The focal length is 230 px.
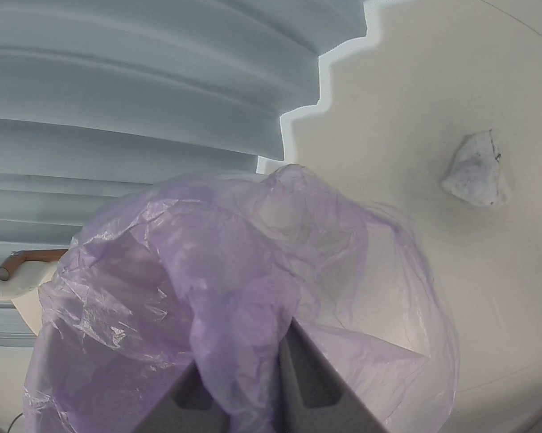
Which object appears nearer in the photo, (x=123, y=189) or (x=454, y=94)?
(x=454, y=94)

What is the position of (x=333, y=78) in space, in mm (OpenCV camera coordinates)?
(162, -348, 518)

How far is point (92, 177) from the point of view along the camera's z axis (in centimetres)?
47.1

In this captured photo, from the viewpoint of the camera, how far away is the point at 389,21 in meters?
0.376

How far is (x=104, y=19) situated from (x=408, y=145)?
1.955ft

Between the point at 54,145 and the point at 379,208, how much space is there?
0.743 meters

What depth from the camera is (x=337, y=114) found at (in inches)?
20.52

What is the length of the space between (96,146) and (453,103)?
0.755m

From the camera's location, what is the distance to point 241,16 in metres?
0.360

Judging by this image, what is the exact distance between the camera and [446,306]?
33.9 cm

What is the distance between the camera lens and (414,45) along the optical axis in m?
0.349

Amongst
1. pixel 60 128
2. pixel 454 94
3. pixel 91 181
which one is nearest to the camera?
pixel 454 94

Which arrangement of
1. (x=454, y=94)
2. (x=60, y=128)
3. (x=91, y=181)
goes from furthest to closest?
(x=91, y=181) > (x=60, y=128) > (x=454, y=94)

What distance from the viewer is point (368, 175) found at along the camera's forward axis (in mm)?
471

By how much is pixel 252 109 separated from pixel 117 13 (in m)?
0.381

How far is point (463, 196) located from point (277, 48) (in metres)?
0.464

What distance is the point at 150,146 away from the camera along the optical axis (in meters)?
0.537

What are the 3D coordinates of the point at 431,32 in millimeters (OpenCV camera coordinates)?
(319, -349, 313)

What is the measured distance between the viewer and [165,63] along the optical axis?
38.1cm

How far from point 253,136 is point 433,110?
411 millimetres

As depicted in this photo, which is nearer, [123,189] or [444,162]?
[444,162]

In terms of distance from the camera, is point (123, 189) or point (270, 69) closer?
point (270, 69)

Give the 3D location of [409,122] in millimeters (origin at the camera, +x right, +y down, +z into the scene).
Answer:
(271, -179, 388)
